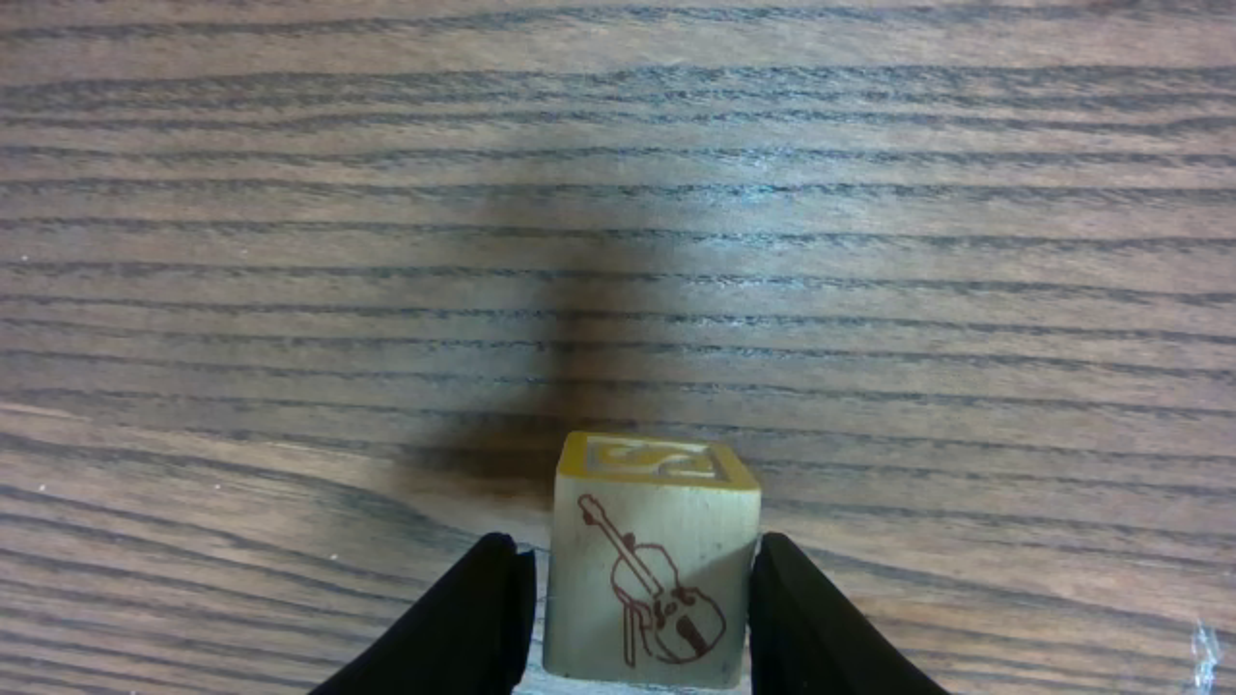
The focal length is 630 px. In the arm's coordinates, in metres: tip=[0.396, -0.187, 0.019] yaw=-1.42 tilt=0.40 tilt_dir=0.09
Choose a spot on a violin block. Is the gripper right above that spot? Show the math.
Violin block: at (653, 495)
Where the gripper would land: (613, 570)
Offset right in the image ≈ 0.005 m
Offset up in the image ≈ 0.013 m
Image right, in the arm's axes = (cos(yaw), sin(yaw)) = (cos(-1.42), sin(-1.42)) = (0.150, -0.989)
Image up, in the arm's axes = (-sin(yaw), cos(yaw)) = (0.989, 0.150)
Move = offset right × image right + offset up × image up = 0.005 × (0.150, -0.989) + 0.013 × (0.989, 0.150) = (0.014, -0.003) m
Goal = tip + move = (0.396, -0.187) + (0.014, -0.003) = (0.410, -0.190) m
Length of the move = √(0.014² + (-0.003)²) = 0.014 m
Lined up (within 0.02 m)? 0.014 < 0.02, so yes
